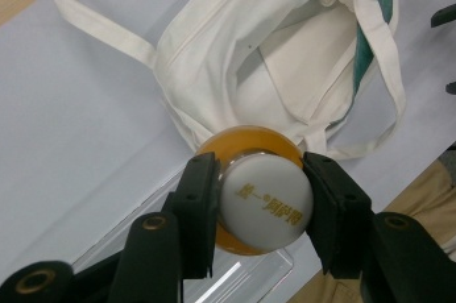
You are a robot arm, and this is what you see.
Prompt: Any idea how wide the white cap seen at (265,194) is? A rough figure will do. Reply in plain English.
Response: The real width of the white cap seen at (265,194) is roughly 3 centimetres.

Prompt: the cream tote bag seen at (318,40) or the white cap seen at (265,194) nearer to camera
Reply in plain English.
Response: Comparing the cream tote bag seen at (318,40) and the white cap seen at (265,194), the smaller distance from the camera belongs to the white cap.

